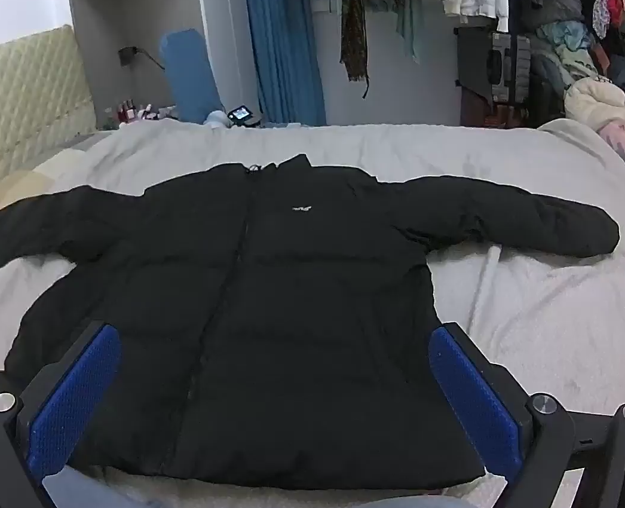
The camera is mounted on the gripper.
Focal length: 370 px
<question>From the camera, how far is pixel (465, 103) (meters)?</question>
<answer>roughly 2.204 m</answer>
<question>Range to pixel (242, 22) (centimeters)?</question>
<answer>roughly 187.0 cm</answer>
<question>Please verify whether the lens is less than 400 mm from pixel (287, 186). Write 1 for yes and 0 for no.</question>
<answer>0</answer>
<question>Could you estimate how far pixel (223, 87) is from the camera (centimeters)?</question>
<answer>roughly 168.2 cm</answer>
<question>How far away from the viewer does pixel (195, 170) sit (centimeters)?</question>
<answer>roughly 91.3 cm</answer>
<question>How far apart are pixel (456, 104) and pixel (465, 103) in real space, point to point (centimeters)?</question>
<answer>roughly 14.7 cm</answer>
